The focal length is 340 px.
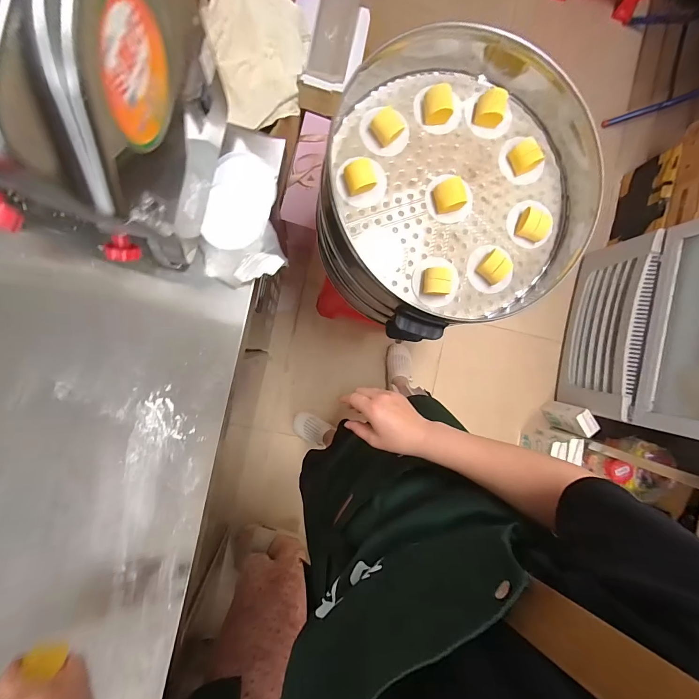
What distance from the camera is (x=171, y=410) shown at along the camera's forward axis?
525 mm

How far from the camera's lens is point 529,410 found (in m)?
1.470

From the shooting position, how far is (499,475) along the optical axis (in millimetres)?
376

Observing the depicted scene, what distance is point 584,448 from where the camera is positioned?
126.7 cm

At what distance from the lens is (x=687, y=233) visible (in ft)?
3.664

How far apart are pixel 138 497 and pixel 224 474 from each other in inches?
24.02

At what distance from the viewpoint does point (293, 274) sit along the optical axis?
1257 millimetres

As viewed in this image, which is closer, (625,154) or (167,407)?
(167,407)

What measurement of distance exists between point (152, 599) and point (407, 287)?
26.98 inches

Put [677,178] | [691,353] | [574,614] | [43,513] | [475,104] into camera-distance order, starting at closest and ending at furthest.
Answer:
[574,614], [43,513], [475,104], [691,353], [677,178]

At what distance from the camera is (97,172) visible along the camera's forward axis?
9.71 inches

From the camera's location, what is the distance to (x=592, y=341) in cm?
133.1

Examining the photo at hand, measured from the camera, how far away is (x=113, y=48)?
0.226 metres

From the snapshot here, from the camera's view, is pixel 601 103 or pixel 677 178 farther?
pixel 601 103

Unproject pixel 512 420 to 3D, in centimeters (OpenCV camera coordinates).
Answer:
(71.0, 30.7, 146.4)

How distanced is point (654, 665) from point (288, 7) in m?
1.085

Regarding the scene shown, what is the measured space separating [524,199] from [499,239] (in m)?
0.103

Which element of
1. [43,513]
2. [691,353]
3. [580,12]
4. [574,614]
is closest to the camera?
[574,614]

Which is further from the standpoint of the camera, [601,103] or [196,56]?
[601,103]

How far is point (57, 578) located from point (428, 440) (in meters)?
0.594

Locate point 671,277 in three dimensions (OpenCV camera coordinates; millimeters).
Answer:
(1039, -234, 1087)

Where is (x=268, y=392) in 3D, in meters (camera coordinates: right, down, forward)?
(-0.315, 0.169, 1.312)

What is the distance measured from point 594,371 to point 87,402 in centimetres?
154.8
